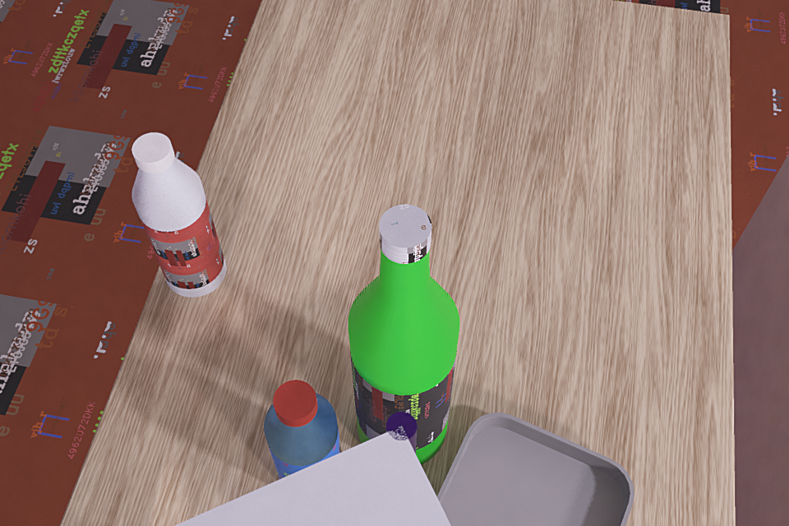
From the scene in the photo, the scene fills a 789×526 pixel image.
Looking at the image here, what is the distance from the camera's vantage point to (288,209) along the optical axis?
0.890 metres

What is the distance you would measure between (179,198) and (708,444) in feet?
1.585

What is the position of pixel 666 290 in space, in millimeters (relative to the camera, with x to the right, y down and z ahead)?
(253, 26, 840)

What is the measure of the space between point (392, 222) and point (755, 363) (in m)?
0.871

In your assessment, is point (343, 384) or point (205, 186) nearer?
point (343, 384)

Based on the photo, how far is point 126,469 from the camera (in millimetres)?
749

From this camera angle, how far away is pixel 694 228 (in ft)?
2.878

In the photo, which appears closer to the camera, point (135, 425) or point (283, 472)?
point (283, 472)

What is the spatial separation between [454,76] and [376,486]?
31.54 inches

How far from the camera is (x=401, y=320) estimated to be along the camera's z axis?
22.34 inches

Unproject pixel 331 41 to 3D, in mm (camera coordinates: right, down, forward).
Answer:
(-70, -248, 1012)

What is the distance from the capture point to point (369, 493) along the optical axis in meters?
0.229

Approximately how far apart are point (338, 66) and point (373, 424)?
45.9 cm

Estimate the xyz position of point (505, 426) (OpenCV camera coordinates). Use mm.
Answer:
(93, 137, 761)

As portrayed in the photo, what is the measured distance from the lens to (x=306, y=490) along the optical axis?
9.03 inches

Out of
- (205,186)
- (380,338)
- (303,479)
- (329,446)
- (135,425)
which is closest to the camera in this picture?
(303,479)

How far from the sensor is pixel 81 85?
1.828 m

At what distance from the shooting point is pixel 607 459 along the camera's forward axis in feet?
2.384

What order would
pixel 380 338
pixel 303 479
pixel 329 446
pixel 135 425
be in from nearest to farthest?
pixel 303 479 < pixel 380 338 < pixel 329 446 < pixel 135 425

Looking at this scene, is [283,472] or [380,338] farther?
[283,472]

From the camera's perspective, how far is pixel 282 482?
23.0 cm

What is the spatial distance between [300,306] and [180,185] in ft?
0.565
